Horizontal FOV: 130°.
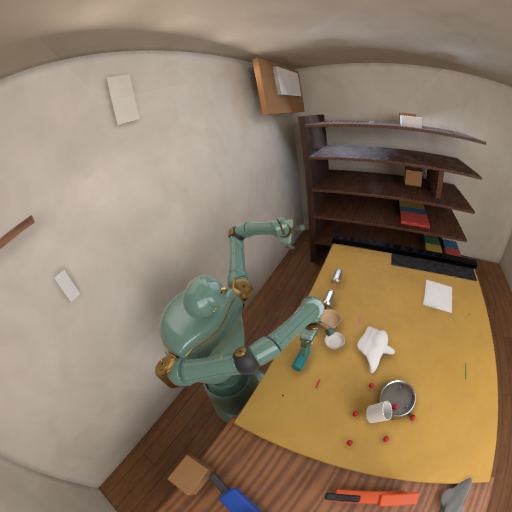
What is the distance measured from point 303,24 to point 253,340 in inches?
102.84

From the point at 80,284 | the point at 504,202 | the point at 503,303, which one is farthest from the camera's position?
the point at 504,202

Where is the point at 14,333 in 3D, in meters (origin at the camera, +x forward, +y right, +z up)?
(0.577, -1.155, -0.371)

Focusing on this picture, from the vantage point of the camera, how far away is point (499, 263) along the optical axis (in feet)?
6.413

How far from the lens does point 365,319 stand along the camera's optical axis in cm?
118.0

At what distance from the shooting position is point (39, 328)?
0.707 meters

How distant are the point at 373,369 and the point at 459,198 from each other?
209.5 centimetres

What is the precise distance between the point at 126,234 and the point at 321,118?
2.475 m

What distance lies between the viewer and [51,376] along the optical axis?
0.736 meters

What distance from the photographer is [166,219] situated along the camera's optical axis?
136.5 cm

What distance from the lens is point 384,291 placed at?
1.317 meters

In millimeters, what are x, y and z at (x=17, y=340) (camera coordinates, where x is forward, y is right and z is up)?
(588, -1156, -410)

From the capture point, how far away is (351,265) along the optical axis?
159.6 cm

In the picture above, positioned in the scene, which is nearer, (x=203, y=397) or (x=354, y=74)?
(x=203, y=397)

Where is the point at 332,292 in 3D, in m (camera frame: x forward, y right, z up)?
(1.341, 0.478, -0.228)

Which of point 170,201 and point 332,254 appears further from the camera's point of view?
point 332,254

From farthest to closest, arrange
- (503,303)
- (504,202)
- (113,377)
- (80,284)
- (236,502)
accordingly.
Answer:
1. (504,202)
2. (503,303)
3. (113,377)
4. (80,284)
5. (236,502)

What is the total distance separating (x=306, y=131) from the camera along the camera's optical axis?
1.962 meters

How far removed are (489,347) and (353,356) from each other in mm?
911

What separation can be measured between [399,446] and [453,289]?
44.76 inches

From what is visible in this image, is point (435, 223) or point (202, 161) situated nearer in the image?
point (202, 161)

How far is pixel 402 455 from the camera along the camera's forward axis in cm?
52.5

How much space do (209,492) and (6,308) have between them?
3.987ft
